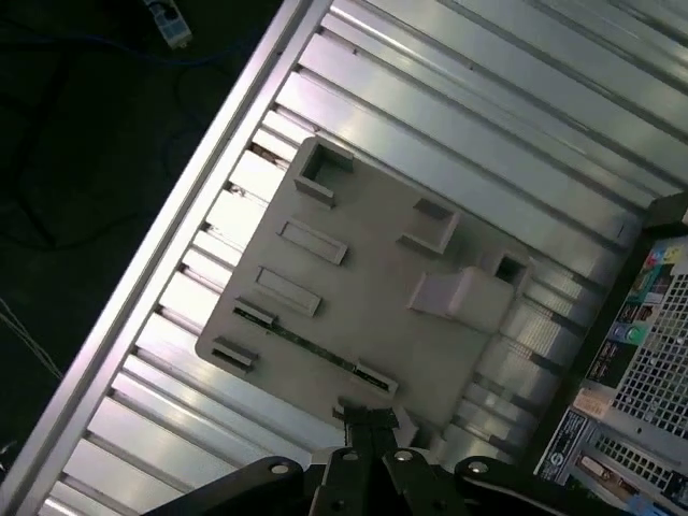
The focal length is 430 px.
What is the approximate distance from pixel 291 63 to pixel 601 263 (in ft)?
1.04

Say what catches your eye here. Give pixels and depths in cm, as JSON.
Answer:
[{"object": "grey fixture plate", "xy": [364, 278], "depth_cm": 35.0}]

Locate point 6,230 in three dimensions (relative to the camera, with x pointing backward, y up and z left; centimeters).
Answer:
(-114.2, 8.9, 91.6)

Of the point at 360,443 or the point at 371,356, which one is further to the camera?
the point at 371,356

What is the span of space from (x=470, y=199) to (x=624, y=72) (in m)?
0.18

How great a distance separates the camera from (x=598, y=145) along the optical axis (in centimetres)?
36.8

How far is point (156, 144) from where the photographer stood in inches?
45.52

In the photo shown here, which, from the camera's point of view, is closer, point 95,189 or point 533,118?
point 533,118

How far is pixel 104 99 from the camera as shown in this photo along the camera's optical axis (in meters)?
1.15

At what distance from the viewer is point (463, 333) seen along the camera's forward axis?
35.4 centimetres

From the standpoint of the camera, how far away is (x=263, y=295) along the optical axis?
34.5 cm

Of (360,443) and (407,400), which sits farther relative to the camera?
(407,400)

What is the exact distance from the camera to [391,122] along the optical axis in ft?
1.20

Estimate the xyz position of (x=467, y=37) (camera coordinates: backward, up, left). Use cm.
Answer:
(-36.8, 19.8, -10.8)

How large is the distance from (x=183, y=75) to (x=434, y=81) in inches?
40.11

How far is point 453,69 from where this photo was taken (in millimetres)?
367

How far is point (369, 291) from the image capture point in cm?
35.0

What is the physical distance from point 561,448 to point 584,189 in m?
0.22
